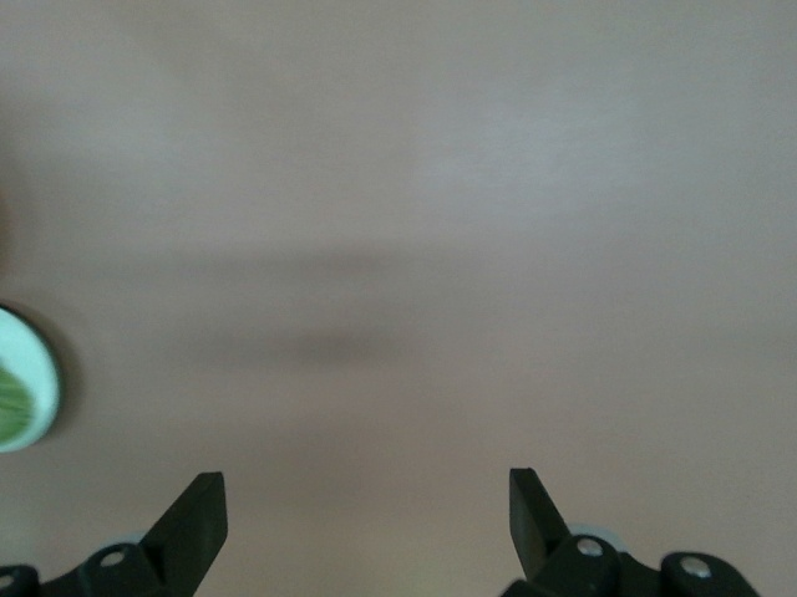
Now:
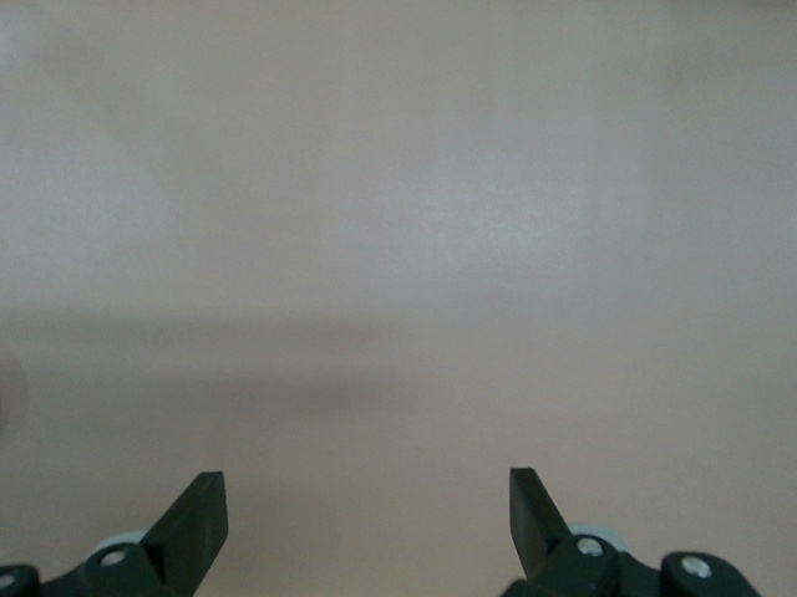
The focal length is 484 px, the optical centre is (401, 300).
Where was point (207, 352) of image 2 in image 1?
[295, 320]
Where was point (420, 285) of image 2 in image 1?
[539, 234]
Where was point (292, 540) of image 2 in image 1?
[396, 515]
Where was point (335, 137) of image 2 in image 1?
[434, 56]
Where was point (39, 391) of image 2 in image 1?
[122, 365]
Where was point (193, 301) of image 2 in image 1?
[276, 263]
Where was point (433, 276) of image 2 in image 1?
[556, 223]
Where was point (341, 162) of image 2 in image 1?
[442, 88]
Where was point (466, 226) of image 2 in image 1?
[597, 160]
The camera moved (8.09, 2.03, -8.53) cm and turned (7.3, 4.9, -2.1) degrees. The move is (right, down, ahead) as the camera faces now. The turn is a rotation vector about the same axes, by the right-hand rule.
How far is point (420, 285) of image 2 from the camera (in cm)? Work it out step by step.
Same point in image 1: (539, 234)
Lens distortion: small
Corrected for the turn = (539, 234) rotated by (-7.3, -4.9, 2.1) degrees = (495, 301)
Shift in x = 495 − 420 = 75 px
Pixels from centre = 495 − 401 = 94 px
Depth = (focal length × move right − pixels from centre × move ahead) / shift = (484 × 8.09 − 94 × (-8.53)) / 75 = (3915.56 − (-801.82)) / 75 = 4717.38 / 75 = 62.9 cm
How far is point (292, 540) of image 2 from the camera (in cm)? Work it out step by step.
Same point in image 1: (396, 515)
Lens distortion: small
Corrected for the turn = (396, 515) rotated by (-7.3, -4.9, 2.1) degrees = (343, 594)
Shift in y = 594 − 540 = 54 px
Pixels from centre = 594 − 300 = 294 px
Depth = (focal length × move down − pixels from centre × move ahead) / shift = (484 × 2.03 − 294 × (-8.53)) / 54 = (982.52 − (-2507.82)) / 54 = 3490.34 / 54 = 64.6 cm
